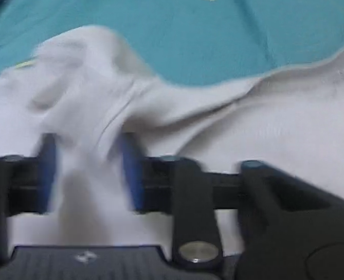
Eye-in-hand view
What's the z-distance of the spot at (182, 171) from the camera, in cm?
approx. 9.6 centimetres

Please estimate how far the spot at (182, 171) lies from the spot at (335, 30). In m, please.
approx. 0.282 metres

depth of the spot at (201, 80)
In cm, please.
approx. 27.1 centimetres

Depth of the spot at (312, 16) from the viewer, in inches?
approx. 12.9 inches

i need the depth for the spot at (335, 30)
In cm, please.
approx. 31.4 centimetres

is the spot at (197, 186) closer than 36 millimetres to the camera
no

